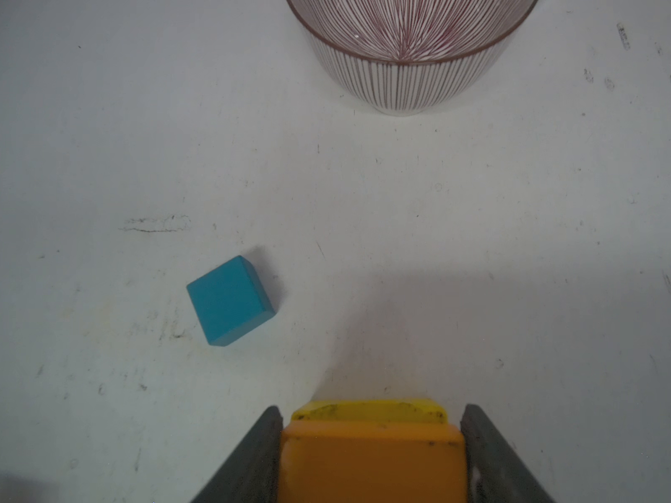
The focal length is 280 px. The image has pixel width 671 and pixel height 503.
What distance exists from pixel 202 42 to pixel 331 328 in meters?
0.210

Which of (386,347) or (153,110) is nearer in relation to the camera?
(386,347)

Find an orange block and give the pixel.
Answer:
(370, 461)

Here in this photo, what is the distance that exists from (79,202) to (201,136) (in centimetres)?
7.9

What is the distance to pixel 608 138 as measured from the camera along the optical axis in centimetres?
14.7

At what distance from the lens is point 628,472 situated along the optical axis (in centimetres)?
9.8

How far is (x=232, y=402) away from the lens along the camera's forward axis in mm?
135

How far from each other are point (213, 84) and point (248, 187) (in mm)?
81

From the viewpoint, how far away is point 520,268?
5.21 inches

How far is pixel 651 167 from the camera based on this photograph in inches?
5.42

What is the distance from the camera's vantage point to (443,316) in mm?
131

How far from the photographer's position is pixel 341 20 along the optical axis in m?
0.169

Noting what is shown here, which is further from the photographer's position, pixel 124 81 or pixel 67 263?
pixel 124 81

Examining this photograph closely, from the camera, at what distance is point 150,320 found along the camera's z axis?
15.5 centimetres

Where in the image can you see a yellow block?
(370, 409)

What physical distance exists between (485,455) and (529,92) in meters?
0.191

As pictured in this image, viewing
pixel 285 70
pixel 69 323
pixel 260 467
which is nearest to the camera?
pixel 260 467

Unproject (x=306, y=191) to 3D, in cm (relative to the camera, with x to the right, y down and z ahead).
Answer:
(-1.5, -3.1, 16.6)

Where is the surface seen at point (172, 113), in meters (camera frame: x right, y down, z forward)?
(-0.103, -0.083, 0.200)
